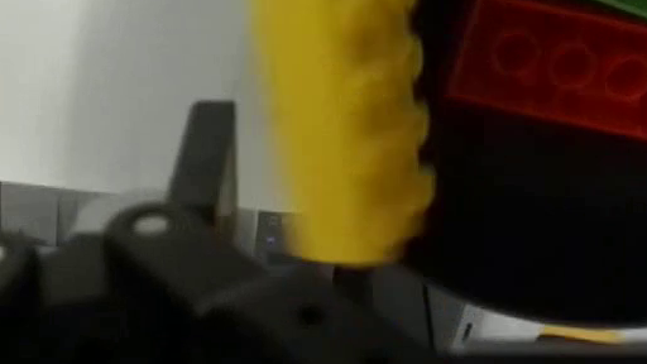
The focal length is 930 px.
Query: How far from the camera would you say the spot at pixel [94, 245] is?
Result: 12.0 centimeters
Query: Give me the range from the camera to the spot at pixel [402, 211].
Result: 21.8 centimeters
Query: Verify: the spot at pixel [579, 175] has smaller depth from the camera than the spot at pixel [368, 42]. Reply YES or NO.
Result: NO
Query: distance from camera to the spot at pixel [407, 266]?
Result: 23.9 centimeters
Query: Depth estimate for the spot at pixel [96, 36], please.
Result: 27.6 centimeters
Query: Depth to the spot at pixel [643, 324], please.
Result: 24.6 centimeters
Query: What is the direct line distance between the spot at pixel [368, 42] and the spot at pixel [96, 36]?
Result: 11.5 centimeters
